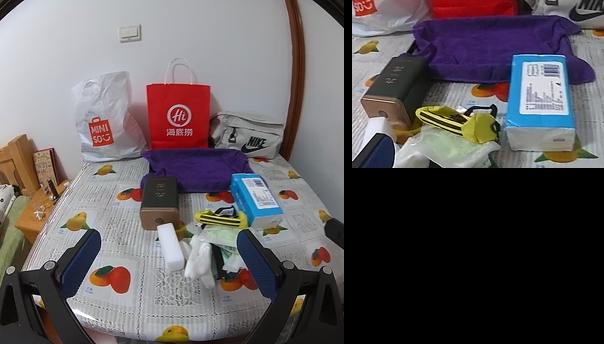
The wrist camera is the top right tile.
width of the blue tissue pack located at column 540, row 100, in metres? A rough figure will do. Maybe 0.09 metres.
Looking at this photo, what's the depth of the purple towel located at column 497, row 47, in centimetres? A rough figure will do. Roughly 56 centimetres.
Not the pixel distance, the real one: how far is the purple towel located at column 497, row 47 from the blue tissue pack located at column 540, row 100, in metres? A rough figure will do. They're about 0.25 metres apart.
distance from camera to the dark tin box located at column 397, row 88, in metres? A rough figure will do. Maybe 0.37 metres.
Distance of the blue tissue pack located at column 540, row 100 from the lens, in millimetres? About 339 millimetres.
